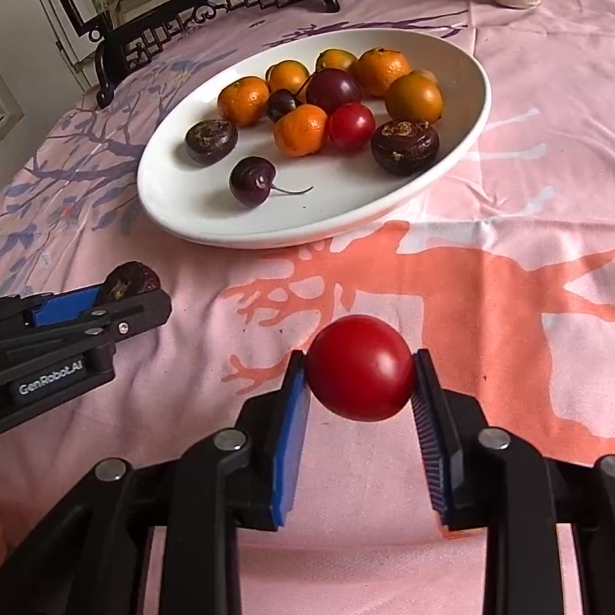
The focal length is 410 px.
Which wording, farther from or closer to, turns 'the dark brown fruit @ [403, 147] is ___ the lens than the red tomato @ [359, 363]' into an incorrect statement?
Closer to.
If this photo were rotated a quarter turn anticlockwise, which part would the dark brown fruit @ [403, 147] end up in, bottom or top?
Top.
